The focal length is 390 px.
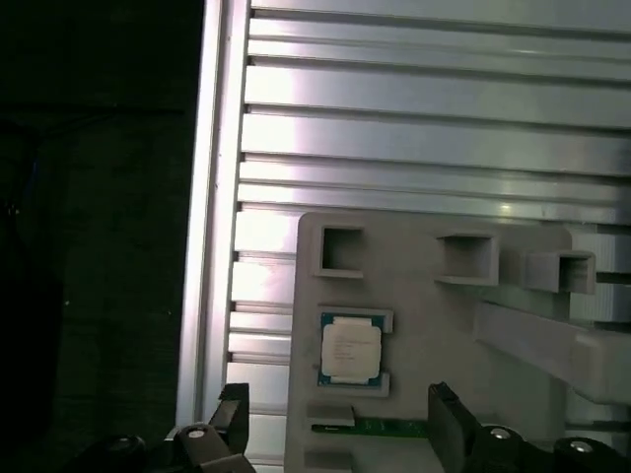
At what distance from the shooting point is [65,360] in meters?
1.120

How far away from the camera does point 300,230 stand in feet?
1.010

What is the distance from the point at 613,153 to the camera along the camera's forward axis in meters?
0.317

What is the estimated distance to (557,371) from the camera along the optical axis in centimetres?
20.1

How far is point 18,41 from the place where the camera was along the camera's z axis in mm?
1166

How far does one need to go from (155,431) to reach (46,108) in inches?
38.98

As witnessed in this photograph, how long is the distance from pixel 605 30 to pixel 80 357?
1320 mm

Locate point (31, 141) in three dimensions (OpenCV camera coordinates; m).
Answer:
(-0.760, -0.267, 1.041)

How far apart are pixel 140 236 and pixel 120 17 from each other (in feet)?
2.188

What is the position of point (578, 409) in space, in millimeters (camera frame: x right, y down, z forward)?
(212, 135, 310)

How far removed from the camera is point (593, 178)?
0.317 metres

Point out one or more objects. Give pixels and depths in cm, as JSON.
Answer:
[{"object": "cpu", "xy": [352, 349], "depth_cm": 28.8}]

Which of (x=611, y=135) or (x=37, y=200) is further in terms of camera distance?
(x=37, y=200)

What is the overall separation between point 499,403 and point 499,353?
3.9cm

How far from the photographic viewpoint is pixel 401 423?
295 mm

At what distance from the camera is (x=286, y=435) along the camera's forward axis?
0.300 m

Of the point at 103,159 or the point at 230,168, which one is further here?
the point at 103,159

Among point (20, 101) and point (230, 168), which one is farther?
point (20, 101)
